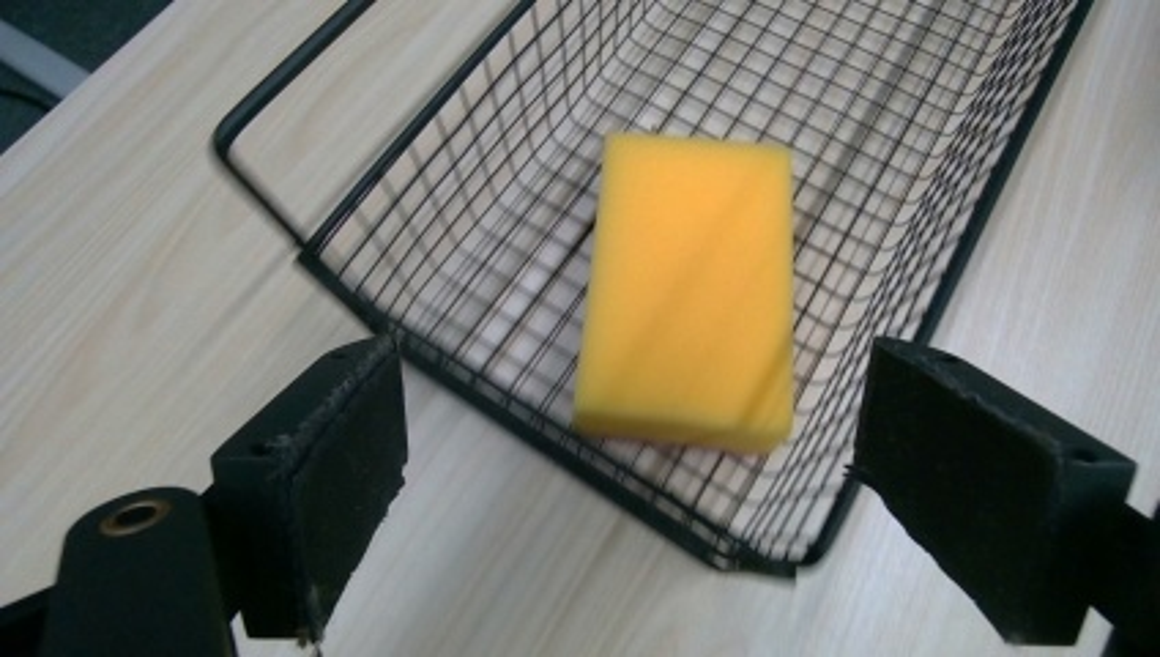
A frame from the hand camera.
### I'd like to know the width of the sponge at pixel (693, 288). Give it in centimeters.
7

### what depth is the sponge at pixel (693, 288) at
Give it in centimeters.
20

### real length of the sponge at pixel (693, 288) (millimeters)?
112

